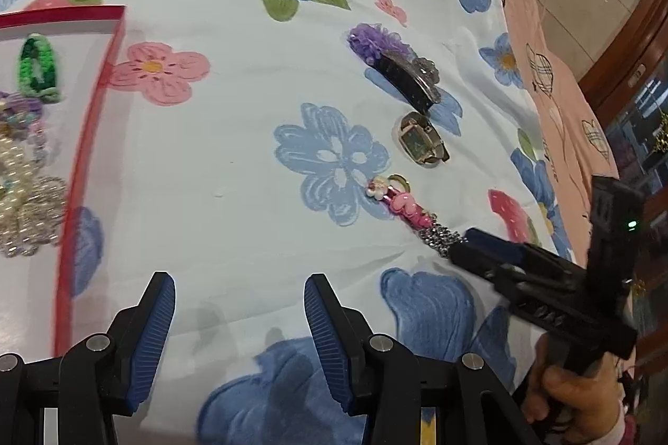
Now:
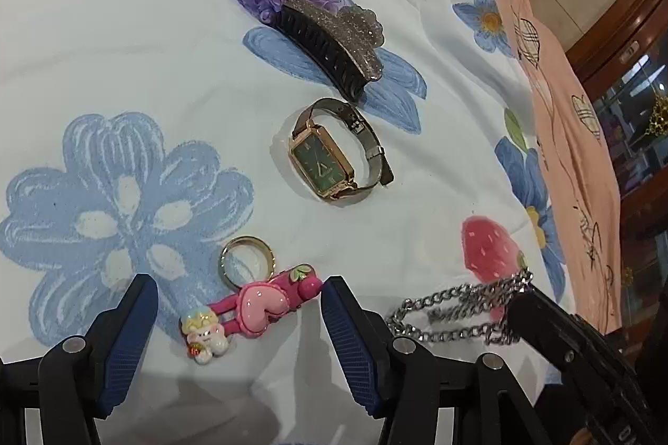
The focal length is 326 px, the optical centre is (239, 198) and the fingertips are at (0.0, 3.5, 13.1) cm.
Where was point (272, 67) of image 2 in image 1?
[384, 92]
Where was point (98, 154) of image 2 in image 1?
[320, 123]
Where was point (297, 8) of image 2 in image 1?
[390, 57]
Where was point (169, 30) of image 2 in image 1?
[327, 63]
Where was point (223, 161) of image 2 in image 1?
[373, 137]
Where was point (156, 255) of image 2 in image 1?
[355, 174]
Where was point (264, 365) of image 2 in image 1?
[413, 233]
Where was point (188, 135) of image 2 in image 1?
[357, 122]
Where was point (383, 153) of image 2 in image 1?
[443, 144]
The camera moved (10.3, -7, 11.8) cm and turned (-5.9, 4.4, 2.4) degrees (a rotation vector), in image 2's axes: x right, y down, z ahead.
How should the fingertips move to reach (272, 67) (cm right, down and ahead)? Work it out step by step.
Match in image 1: (384, 92)
Lens distortion: too large to triangulate
Depth by eye ≈ 18.4 cm
Right of the camera ≈ 2.0 cm
Down from the camera ≈ -7.9 cm
Offset = (right, down, depth) - fingertips = (2.0, -7.9, 18.4) - (0.0, 3.5, 13.1) = (2.0, -11.4, 5.3) cm
Is that point where the fingertips would close? no
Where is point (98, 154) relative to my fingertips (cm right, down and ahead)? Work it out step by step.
Match in image 1: (320, 123)
Lens distortion: too large to triangulate
Depth by eye ≈ 13.1 cm
Right of the camera ≈ -6.1 cm
Down from the camera ≈ -1.9 cm
Offset = (right, down, depth) - fingertips = (-6.1, -1.9, 13.1) - (0.0, 3.5, 13.1) = (-6.1, -5.4, 0.0) cm
Is that point where the fingertips would close? no
